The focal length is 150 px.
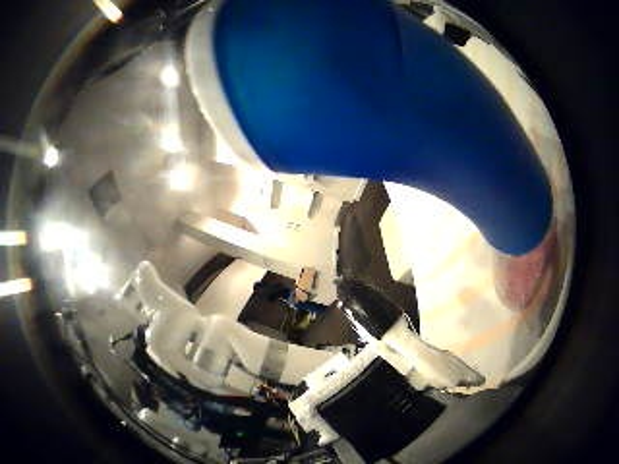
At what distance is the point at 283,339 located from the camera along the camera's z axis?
10.664 feet

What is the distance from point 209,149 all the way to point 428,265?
432.7 centimetres

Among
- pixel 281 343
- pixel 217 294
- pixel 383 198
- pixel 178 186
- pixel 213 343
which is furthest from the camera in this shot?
pixel 217 294

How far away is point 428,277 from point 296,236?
3435 millimetres

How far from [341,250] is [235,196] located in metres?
3.157

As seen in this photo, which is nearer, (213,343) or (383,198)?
(213,343)

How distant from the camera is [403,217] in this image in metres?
0.343

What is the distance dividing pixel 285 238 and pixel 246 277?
77.91 inches

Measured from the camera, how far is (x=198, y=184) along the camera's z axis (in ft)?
10.807

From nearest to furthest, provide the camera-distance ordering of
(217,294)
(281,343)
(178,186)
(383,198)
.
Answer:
(281,343), (383,198), (178,186), (217,294)

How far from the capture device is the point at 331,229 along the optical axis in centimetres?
393.0

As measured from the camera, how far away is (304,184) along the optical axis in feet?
10.441

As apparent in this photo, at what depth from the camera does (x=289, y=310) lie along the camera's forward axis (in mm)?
3785

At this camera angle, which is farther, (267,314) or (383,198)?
(267,314)

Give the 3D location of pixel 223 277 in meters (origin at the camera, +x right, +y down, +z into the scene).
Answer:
(-2.615, 1.557, 3.985)

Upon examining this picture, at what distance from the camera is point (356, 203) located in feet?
10.567

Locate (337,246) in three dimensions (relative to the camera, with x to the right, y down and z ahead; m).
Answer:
(0.718, 0.483, 3.561)

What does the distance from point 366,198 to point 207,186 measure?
418.8 cm

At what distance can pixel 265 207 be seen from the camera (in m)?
3.787

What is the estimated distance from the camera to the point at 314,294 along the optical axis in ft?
8.351

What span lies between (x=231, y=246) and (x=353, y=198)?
9.848 ft

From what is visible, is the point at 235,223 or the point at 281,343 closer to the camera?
the point at 281,343

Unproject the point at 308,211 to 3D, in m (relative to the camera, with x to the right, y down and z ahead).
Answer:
(0.003, -0.389, 3.709)
